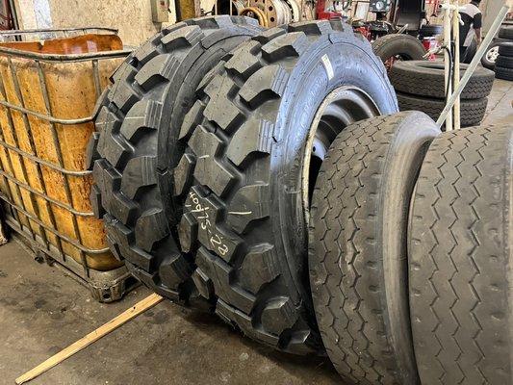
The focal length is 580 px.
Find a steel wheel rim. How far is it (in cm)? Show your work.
Position in the image: (330, 127)
Endpoints: (306, 218), (356, 87)
Size in pixels = √((356 − 306)² + (218 − 87)²) = 140 px
True size ≈ 46.0 cm
Depth = focal length × true size ÷ size in pixels = 580 × 46.0 ÷ 140 = 190.6 cm
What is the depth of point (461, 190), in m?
1.406
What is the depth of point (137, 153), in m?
1.701
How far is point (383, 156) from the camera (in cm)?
151.1
